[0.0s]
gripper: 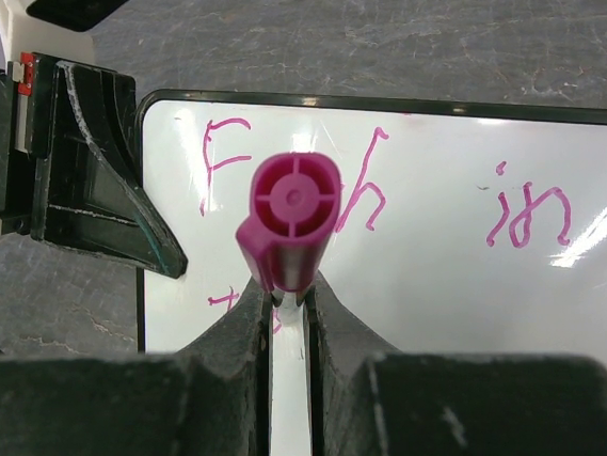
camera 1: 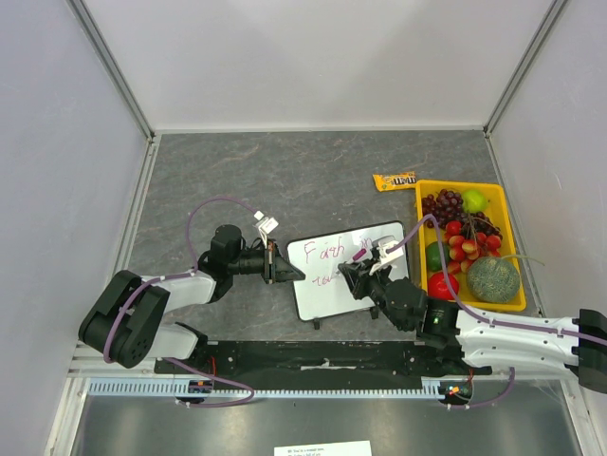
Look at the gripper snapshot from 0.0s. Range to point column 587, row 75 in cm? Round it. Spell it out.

thirty-four centimetres

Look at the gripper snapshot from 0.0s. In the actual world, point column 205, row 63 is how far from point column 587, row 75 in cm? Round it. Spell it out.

thirty-eight centimetres

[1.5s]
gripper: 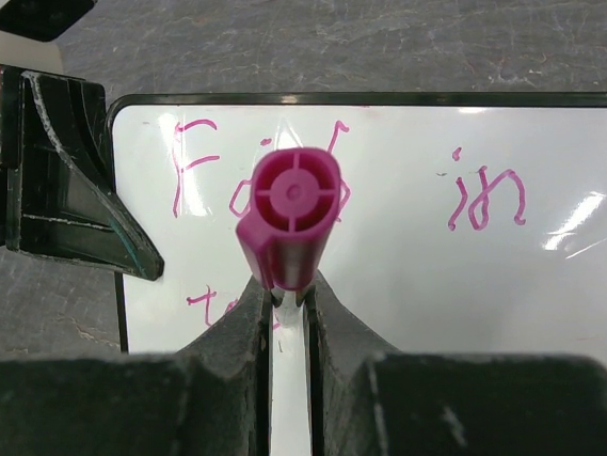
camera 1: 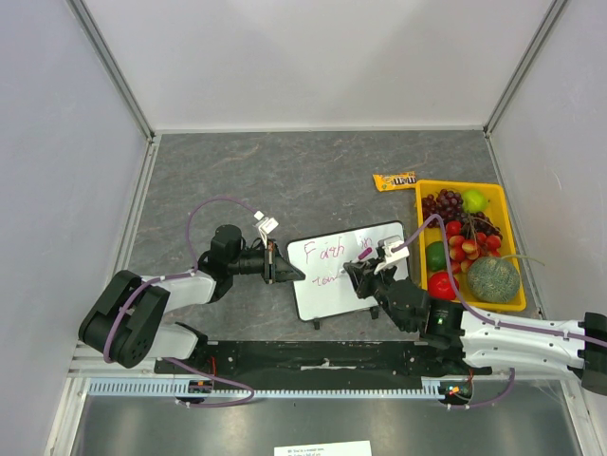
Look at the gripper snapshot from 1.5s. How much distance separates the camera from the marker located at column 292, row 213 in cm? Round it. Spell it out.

six centimetres

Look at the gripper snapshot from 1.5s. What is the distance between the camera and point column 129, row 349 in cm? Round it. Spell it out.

twenty-six centimetres

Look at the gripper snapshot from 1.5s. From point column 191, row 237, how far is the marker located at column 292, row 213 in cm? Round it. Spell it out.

seventeen centimetres

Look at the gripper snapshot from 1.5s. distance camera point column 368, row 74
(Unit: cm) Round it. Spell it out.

forty centimetres

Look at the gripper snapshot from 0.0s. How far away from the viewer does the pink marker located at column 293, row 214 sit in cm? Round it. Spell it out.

six centimetres

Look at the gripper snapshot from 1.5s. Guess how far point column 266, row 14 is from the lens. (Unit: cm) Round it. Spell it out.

forty-nine centimetres

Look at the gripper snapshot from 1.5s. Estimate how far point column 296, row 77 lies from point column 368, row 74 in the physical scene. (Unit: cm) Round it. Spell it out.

seven centimetres

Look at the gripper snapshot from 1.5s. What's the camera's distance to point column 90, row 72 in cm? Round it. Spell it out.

fifty-four centimetres

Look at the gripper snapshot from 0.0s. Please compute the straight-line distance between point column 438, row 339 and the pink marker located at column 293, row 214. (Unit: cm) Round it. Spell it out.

fifteen centimetres

